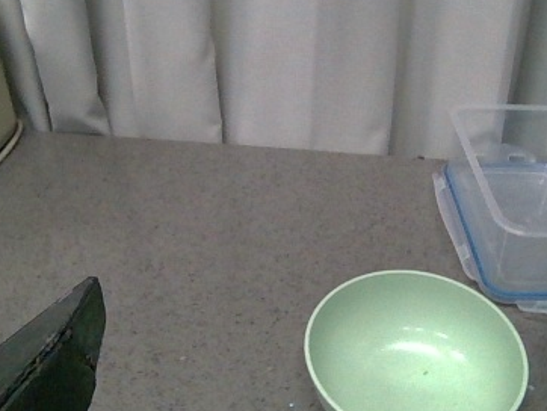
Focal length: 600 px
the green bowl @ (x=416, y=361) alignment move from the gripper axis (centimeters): 7.9 to the right / 26.5 down
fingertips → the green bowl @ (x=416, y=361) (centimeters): 35.1
